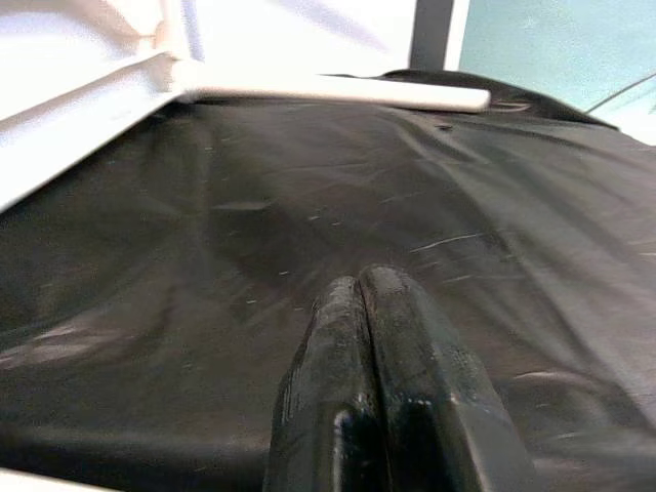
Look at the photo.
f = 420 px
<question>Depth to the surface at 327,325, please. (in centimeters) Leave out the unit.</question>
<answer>7.1</answer>
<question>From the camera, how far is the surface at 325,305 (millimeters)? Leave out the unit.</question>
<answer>79</answer>
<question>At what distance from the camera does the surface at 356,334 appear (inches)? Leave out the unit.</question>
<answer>2.7</answer>
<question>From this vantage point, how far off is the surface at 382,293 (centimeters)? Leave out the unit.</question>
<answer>7.7</answer>
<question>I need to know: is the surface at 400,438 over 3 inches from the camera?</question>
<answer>no</answer>
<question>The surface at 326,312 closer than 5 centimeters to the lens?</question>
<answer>no</answer>
